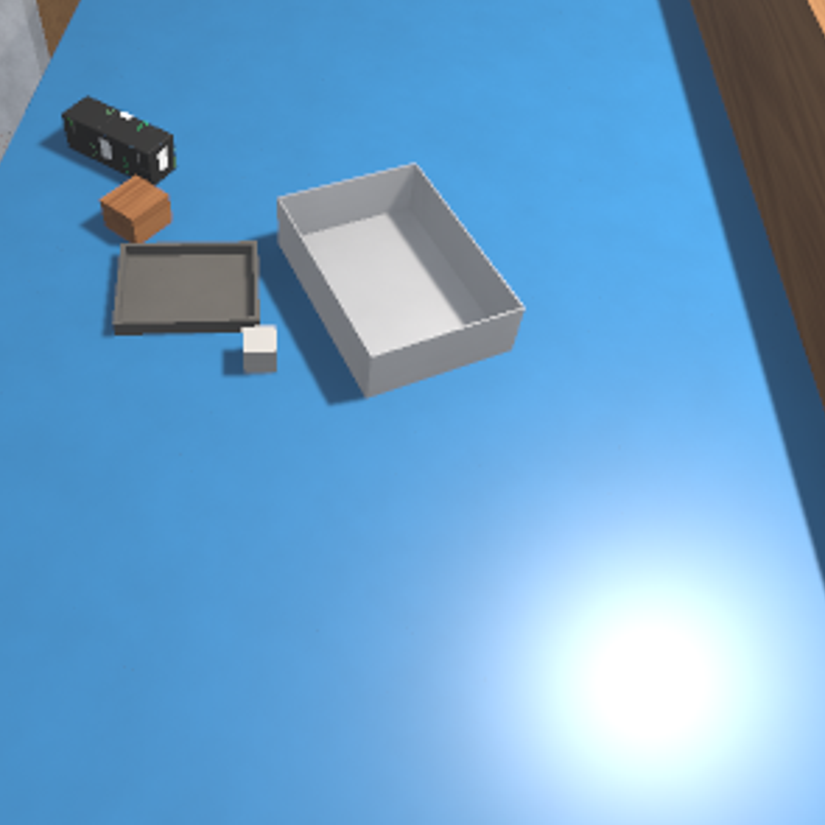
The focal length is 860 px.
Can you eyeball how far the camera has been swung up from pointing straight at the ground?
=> 36 deg.
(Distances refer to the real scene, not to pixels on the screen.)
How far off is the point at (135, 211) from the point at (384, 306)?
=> 0.255 meters.
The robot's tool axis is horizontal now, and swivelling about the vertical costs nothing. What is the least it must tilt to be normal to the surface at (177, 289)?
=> 90 deg.
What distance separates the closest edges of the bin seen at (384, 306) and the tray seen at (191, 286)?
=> 0.024 meters.
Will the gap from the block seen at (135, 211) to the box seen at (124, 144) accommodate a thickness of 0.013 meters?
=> Yes.
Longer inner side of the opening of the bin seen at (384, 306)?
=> 0.205 meters.
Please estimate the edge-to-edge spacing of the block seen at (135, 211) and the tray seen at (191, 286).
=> 0.011 meters.
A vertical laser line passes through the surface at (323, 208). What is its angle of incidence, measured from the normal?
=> 90 deg.
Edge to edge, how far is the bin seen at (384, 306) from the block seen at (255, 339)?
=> 0.051 meters.
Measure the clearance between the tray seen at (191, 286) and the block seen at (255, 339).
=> 0.019 meters.
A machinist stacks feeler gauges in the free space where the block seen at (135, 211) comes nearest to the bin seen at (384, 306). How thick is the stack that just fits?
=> 0.109 meters.
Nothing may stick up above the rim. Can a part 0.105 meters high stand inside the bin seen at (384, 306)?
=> No.
